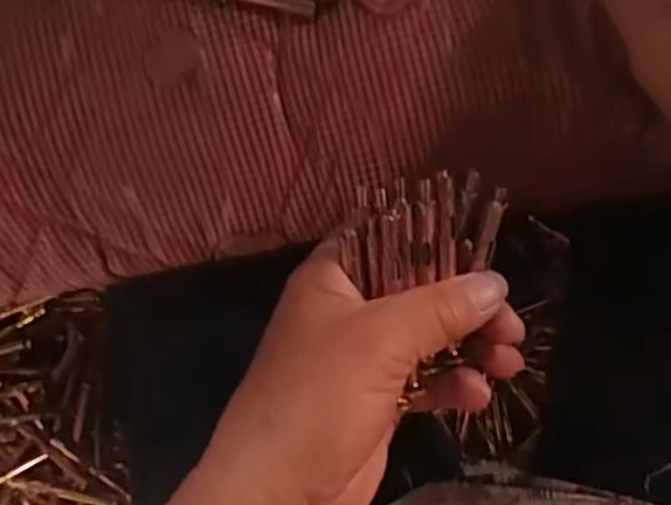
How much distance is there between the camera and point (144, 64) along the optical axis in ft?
0.910

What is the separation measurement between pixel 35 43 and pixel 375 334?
183mm

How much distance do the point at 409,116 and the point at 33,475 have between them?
38.4 centimetres

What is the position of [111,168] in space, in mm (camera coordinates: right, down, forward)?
(-90, -34, 278)

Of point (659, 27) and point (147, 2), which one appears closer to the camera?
point (659, 27)

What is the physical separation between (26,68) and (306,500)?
0.650 feet

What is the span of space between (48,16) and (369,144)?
14.1 centimetres

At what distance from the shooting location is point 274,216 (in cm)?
28.9

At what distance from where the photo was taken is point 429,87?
273mm

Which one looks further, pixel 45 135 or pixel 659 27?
pixel 45 135

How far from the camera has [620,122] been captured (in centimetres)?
27.3

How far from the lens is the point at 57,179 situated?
279 millimetres

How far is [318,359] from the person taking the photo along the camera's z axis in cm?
21.4

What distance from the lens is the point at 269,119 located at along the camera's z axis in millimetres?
282

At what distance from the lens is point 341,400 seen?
20.7 centimetres

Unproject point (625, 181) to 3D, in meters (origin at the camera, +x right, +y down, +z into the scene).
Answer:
(0.117, -0.029, 0.278)

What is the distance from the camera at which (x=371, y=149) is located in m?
0.279

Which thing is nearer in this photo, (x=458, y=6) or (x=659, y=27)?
(x=659, y=27)

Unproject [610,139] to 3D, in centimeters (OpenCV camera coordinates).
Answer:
(10.9, -4.5, 27.5)

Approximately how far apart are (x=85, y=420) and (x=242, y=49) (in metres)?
0.311

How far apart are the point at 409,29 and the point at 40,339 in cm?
39.6
